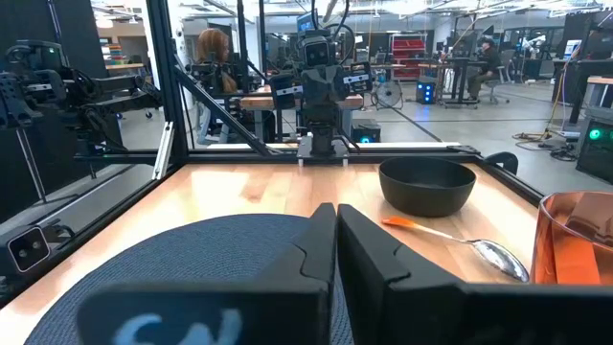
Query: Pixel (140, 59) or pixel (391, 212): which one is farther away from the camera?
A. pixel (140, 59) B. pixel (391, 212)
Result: A.
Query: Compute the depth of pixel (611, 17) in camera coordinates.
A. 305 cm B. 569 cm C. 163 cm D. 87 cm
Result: A.
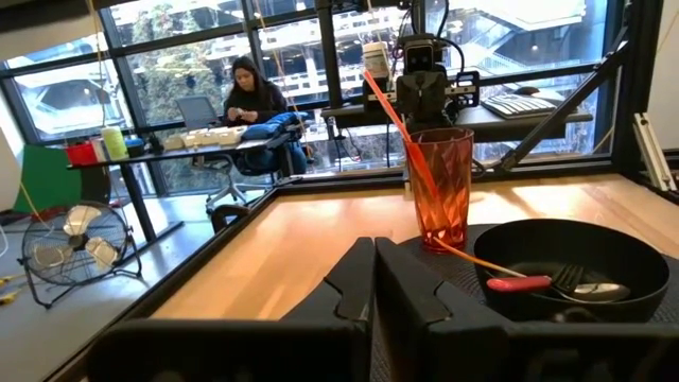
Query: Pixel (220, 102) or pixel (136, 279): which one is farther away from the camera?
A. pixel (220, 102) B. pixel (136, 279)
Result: A.
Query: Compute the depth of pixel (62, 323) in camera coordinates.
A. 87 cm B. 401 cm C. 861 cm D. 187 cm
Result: D.
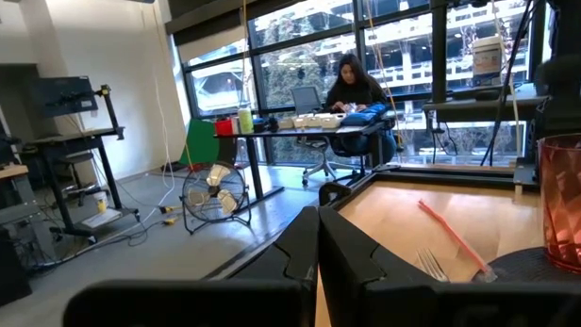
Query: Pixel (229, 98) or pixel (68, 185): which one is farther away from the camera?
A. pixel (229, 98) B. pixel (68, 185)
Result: A.
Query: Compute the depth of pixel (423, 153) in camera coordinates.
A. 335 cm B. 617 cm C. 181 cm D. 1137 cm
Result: A.
